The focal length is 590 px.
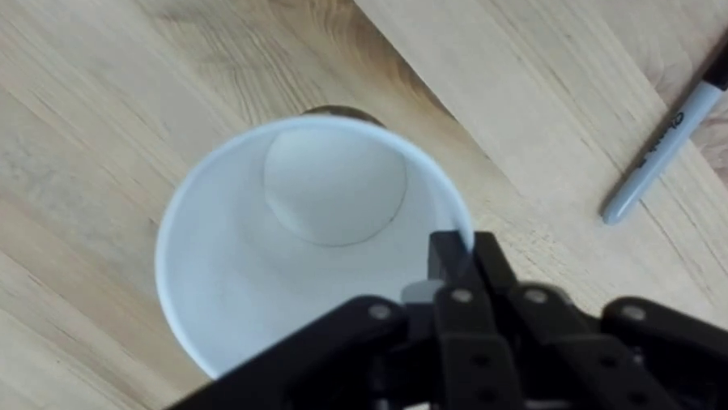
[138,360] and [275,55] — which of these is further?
[138,360]

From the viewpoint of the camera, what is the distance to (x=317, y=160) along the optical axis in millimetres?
242

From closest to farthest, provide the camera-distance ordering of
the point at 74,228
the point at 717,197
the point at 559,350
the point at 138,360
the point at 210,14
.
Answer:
the point at 559,350 < the point at 210,14 < the point at 717,197 < the point at 74,228 < the point at 138,360

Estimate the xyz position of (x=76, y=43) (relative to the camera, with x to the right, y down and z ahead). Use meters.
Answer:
(-0.149, -0.084, 0.307)

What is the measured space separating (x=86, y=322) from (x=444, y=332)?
332 mm

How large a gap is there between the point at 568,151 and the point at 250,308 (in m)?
0.20

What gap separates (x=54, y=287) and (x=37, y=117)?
10.9 cm

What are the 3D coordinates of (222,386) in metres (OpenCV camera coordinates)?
(-0.023, 0.030, 0.097)

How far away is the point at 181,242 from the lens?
17.2 centimetres

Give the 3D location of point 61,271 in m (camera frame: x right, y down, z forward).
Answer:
(-0.185, 0.040, 0.362)

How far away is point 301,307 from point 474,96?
6.04 inches

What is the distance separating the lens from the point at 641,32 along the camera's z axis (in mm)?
294

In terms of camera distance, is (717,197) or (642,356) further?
(717,197)

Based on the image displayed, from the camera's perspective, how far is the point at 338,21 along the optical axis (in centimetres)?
29.7

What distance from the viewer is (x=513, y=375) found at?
0.309 feet

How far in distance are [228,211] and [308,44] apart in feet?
0.41

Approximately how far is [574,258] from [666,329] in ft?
0.78

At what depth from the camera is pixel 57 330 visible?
380 millimetres

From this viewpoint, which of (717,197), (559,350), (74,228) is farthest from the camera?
(74,228)

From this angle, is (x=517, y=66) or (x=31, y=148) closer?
(x=517, y=66)

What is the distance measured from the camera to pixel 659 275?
1.133ft

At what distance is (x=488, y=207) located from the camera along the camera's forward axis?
333mm

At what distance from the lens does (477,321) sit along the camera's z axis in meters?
0.12
